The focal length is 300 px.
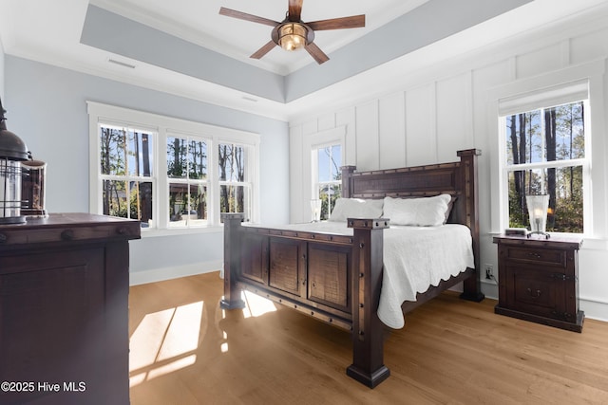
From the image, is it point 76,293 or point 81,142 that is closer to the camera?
point 76,293

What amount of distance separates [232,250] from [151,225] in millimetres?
1915

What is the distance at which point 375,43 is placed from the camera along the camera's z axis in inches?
147

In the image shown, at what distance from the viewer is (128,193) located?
4141mm

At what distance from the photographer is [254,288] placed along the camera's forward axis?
287 cm

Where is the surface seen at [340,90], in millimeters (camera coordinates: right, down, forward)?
(561, -1720, 4539)

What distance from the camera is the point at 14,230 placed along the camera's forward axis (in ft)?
2.92

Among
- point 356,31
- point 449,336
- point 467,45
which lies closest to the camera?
point 449,336

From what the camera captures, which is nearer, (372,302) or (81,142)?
(372,302)

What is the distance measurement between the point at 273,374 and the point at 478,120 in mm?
3441

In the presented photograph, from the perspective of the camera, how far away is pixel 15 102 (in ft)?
10.6

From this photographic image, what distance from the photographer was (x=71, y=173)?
11.8ft

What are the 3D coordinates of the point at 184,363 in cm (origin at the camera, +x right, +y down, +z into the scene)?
(-82, 111, 203)

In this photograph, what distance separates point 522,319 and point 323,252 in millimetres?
2083

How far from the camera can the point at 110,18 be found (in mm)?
3293

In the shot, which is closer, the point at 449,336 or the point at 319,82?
the point at 449,336

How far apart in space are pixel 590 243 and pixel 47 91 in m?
5.96

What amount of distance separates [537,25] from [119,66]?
464 centimetres

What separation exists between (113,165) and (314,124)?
3.29m

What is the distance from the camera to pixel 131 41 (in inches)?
135

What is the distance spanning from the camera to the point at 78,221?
108 centimetres

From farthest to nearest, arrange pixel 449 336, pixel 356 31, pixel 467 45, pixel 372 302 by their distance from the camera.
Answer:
pixel 356 31
pixel 467 45
pixel 449 336
pixel 372 302

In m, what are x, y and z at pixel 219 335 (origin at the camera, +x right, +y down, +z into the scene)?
(-0.70, 1.10, 2.45)
